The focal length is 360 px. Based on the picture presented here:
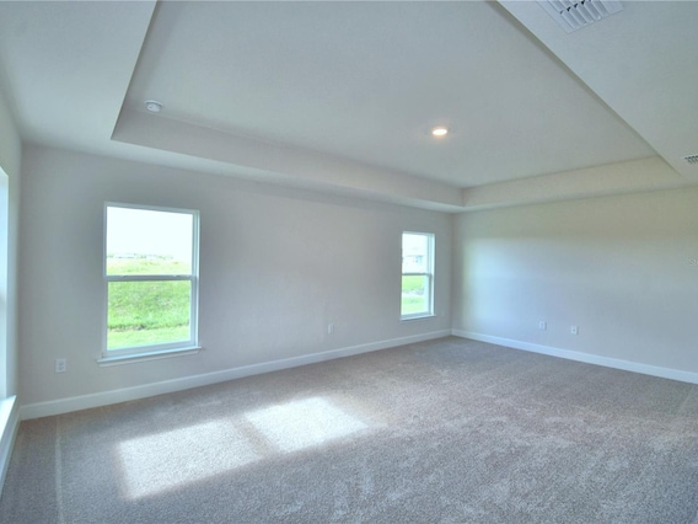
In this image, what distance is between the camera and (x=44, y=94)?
214 centimetres

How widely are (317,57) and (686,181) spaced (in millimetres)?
4387

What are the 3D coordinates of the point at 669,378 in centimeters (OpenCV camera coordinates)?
(379, 138, 439)

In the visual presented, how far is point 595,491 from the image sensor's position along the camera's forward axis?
221 centimetres

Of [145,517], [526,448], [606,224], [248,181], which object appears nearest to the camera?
[145,517]

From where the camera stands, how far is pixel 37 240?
2.97 m

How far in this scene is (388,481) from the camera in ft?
7.34

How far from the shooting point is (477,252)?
6.31 metres

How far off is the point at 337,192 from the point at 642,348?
4309mm

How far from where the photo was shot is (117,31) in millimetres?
1577

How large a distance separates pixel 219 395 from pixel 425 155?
3.34 meters

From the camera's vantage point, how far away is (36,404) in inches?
116

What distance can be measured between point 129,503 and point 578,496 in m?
2.57

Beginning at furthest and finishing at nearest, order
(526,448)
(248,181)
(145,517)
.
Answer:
(248,181) > (526,448) > (145,517)

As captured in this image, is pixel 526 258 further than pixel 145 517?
Yes

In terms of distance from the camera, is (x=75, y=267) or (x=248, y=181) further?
(x=248, y=181)

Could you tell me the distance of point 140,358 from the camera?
3436mm

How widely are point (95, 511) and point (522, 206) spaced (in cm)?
596

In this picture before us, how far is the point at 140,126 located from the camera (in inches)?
115

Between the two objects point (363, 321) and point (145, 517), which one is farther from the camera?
point (363, 321)

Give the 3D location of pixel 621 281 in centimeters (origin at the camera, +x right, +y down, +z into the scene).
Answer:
(353, 25, 478)

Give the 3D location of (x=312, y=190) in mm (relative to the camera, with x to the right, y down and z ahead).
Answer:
(-470, -921, 4598)

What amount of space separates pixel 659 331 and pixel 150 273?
5.89 meters
